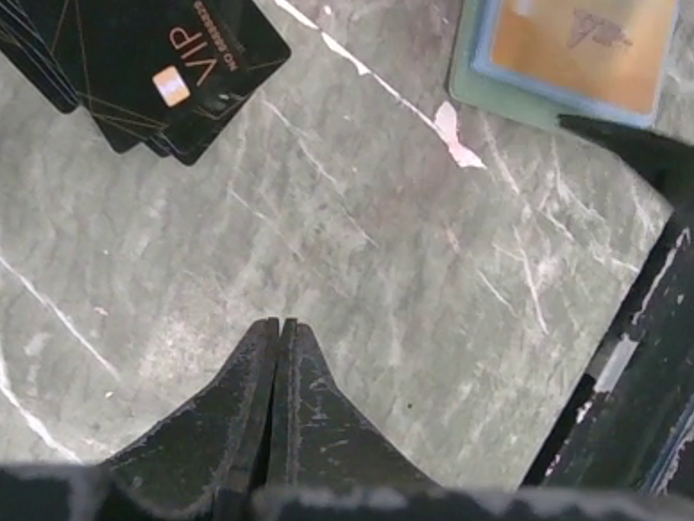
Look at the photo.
Q1. Let me know whether point <195, 425> is farther from the camera than 5.1 inches. Return a boolean.
A1. False

Q2. Quick one: depth of point <233, 201>? Roughly is fine.
A2. Estimated at 11 inches.

Q3. How far is point <199, 305> located from point <541, 101>? Roughly is fine.
A3. Roughly 6 inches in a straight line.

Q4. Can you tell me whether point <74, 126> or point <460, 31> is closer to the camera?
A4. The nearer one is point <74, 126>.

Q5. Depth reading at point <199, 305>? Roughly is fine.
A5. 11 inches, roughly.

Q6. Give me the depth of point <321, 149>. Roughly is fine.
A6. Close to 11 inches.

